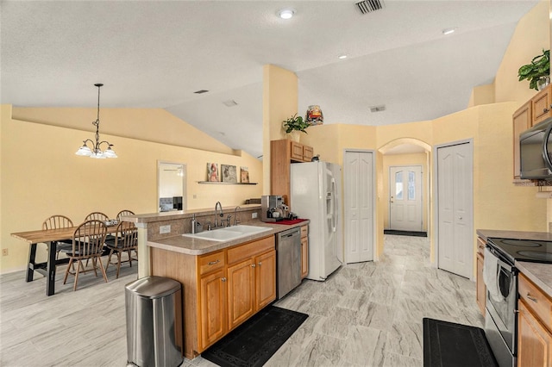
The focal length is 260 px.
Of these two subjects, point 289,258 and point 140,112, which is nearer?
point 289,258

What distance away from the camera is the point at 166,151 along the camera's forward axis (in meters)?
6.91

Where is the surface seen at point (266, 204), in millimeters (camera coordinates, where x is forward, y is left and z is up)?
(3795, 133, -310)

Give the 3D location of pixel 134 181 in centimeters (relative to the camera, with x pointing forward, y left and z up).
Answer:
(614, 336, 5)

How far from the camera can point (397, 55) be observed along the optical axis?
4047mm

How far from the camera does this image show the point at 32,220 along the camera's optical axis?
4.62 m

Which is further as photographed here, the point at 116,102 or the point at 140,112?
the point at 140,112

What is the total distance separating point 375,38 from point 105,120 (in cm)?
561

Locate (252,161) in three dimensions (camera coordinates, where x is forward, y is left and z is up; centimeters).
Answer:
(1010, 93, 86)

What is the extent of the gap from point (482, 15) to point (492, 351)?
367 centimetres

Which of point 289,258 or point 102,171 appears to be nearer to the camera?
point 289,258

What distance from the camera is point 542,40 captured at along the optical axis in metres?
2.92

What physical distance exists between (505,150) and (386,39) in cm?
232

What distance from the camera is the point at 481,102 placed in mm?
4805

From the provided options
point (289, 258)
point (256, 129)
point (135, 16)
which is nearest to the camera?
point (135, 16)

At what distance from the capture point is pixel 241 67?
432 cm

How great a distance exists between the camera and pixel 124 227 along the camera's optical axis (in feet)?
14.4

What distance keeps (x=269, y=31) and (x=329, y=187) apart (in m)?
2.36

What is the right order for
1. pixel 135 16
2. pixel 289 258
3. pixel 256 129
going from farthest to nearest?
pixel 256 129, pixel 289 258, pixel 135 16

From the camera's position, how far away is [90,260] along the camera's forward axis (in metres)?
5.16

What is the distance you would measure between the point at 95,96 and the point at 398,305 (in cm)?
581

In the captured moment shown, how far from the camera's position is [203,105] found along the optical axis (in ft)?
21.4

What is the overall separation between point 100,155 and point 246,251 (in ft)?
11.4
